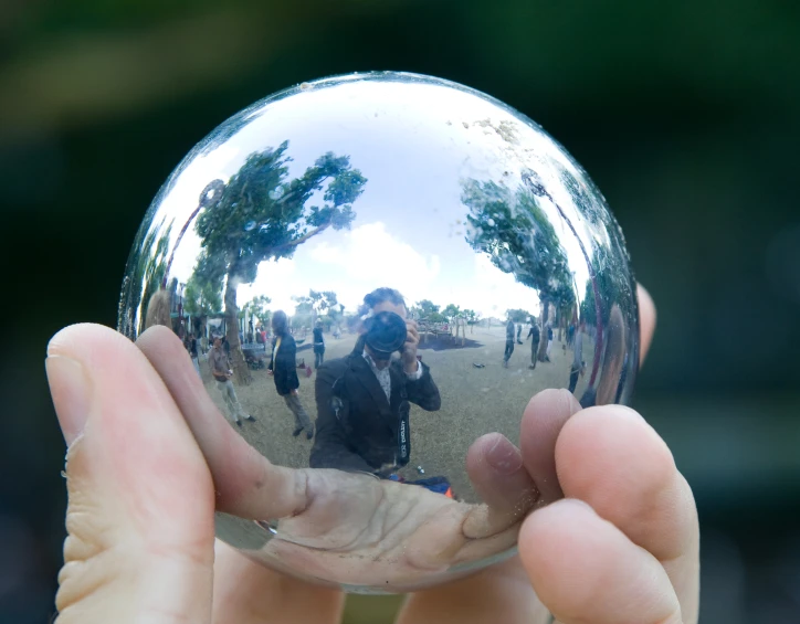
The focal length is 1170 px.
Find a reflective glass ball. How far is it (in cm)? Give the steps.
Pixel: (380, 316)
Edge pixels: (323, 581), (429, 77)
Size in the image = √((429 - 323)² + (581 - 77)²) = 515 px
Real size ≈ 7.5 cm
Distance from the camera = focal length · real size / size in the image = 1170 · 7.5 / 515 = 17.0 cm
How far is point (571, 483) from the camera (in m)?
0.17
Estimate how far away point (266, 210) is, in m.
0.17
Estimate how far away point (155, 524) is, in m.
0.17
